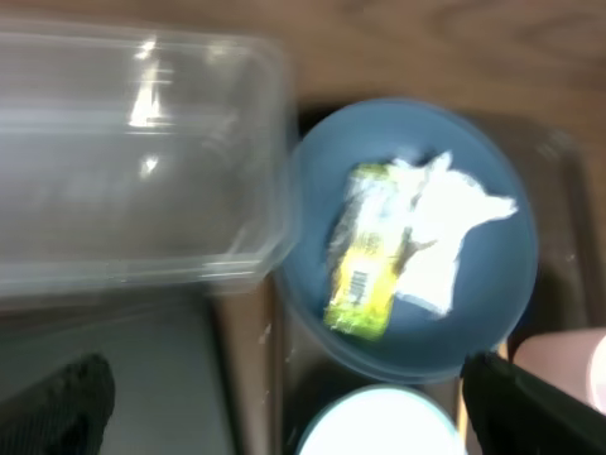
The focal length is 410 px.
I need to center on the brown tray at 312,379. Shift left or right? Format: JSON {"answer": "right"}
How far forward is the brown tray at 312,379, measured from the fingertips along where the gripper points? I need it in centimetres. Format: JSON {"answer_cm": 15.2}
